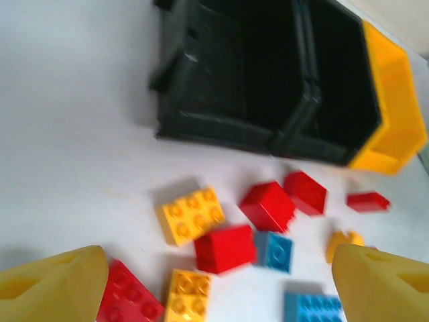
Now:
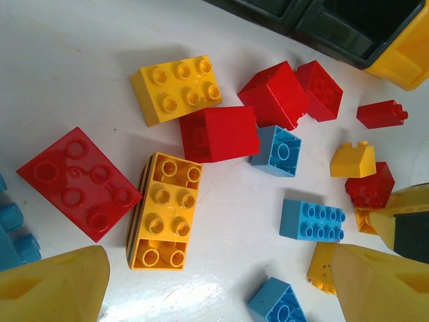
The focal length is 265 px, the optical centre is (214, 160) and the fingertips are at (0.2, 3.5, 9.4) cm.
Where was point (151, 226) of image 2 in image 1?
out of view
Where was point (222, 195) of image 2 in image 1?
[229, 295]
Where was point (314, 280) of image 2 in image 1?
out of view
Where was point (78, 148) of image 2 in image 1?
[121, 279]
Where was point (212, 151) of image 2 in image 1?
[218, 266]
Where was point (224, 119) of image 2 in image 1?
[226, 239]
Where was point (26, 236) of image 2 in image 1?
out of view
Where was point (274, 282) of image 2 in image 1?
out of view
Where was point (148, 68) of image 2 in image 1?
[168, 206]
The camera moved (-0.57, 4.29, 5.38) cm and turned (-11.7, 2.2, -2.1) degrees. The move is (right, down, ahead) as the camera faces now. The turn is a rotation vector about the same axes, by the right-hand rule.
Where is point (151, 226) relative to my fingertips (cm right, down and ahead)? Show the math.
In image 1: out of view, so can't triangulate
Depth by eye ≈ 14.1 cm
Right of the camera = (x - centre x) · depth / focal length = (151 - 214) · 14.1 / 265 = -3.4 cm
Down from the camera = (y - centre y) · depth / focal length = (226 - 160) · 14.1 / 265 = 3.5 cm
Offset = (right, down, depth) - fingertips = (-3.4, 3.5, 14.1) - (0.2, 3.5, 9.4) = (-3.6, 0.0, 4.7) cm
Is that point where the fingertips would close? no
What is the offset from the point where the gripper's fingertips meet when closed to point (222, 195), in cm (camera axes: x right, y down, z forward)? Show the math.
In image 1: (229, 295)
Lens distortion: small
With the camera's turn undone = (229, 295) rotated by (11.7, -2.2, 2.1) degrees = (214, 233)
Parallax in y = 233 - 195 = 38 px
Pixels from centre = 233 - 160 = 73 px
Depth = (focal length · move down - pixels from centre · move ahead) / parallax = (265 · 4.29 - 73 · 5.38) / 38 = (1136.85 - 392.74) / 38 = 744.11 / 38 = 19.6 cm
Right of the camera = (x - centre x) · depth / focal length = (222 - 214) · 19.6 / 265 = 0.6 cm
Down from the camera = (y - centre y) · depth / focal length = (195 - 160) · 19.6 / 265 = 2.6 cm
Offset = (right, down, depth) - fingertips = (0.6, 2.6, 19.6) - (0.2, 3.5, 9.4) = (0.4, -0.9, 10.2) cm
Is that point where the fingertips would close? no
